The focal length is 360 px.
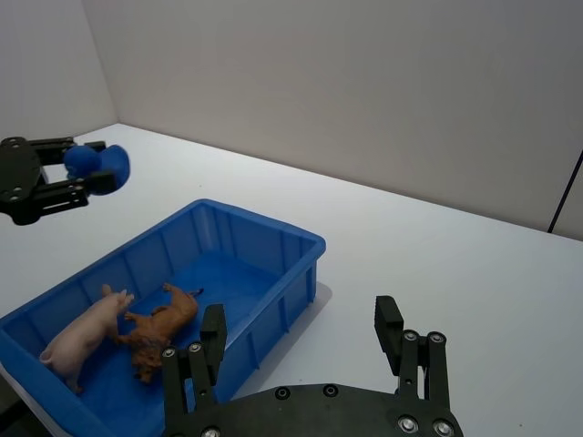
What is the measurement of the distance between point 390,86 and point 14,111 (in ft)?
2.459

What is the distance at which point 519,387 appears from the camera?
0.963 feet

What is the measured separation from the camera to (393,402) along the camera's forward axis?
0.107m

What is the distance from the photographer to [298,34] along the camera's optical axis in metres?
0.533

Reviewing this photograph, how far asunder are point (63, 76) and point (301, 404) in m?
0.917

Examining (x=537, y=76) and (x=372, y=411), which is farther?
(x=537, y=76)

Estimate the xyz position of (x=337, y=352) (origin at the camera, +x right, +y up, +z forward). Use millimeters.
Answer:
(44, -124, 331)

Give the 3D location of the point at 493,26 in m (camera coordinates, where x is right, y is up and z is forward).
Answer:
(0.225, 0.213, 0.393)

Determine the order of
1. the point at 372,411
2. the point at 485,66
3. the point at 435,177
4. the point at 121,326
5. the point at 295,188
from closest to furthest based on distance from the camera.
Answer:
the point at 372,411
the point at 121,326
the point at 485,66
the point at 435,177
the point at 295,188

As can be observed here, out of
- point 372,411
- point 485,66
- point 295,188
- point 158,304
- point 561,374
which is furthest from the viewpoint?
point 295,188

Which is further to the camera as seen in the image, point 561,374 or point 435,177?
point 435,177

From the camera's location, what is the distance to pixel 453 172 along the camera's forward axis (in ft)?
1.636

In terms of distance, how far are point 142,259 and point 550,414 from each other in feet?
1.271

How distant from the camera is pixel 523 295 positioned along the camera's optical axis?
37.4cm

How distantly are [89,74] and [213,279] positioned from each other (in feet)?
2.242

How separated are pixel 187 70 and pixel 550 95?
59.3 centimetres

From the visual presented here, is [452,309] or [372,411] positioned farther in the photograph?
[452,309]

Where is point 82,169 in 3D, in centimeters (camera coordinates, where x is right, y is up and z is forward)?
(-16.9, 4.0, 29.0)

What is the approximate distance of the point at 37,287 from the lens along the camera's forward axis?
42.7 centimetres

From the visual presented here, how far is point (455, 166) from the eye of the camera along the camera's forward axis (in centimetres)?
49.3

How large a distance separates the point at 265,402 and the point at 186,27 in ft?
2.266

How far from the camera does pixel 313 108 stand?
0.581 meters

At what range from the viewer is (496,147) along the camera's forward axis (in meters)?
0.451
